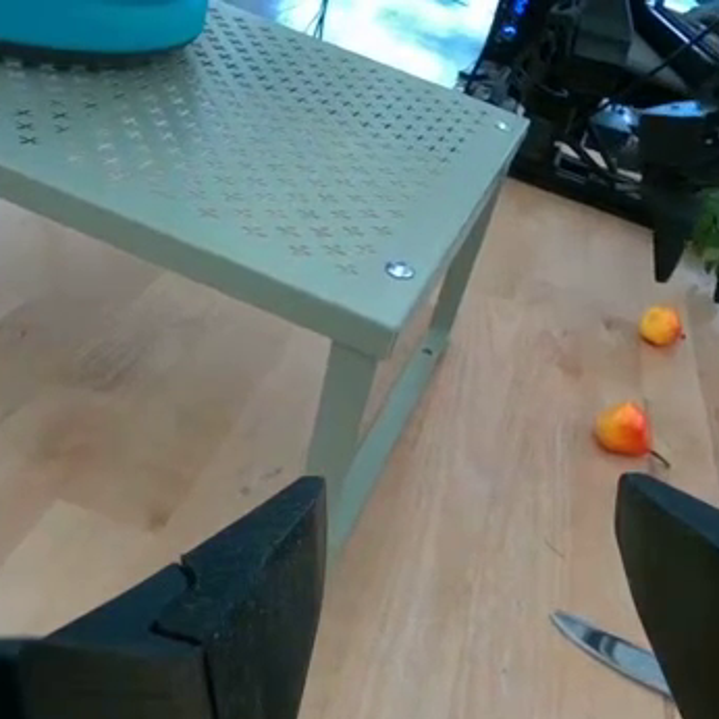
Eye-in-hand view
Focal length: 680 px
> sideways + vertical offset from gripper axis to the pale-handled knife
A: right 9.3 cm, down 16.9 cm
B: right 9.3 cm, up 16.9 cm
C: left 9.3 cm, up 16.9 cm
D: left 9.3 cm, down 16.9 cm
A: right 9.3 cm, down 16.9 cm
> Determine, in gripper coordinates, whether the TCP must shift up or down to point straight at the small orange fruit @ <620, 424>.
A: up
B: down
B: down
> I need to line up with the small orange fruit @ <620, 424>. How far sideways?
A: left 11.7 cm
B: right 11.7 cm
B: right 11.7 cm
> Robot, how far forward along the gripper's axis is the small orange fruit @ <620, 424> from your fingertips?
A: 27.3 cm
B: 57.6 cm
A: 27.3 cm
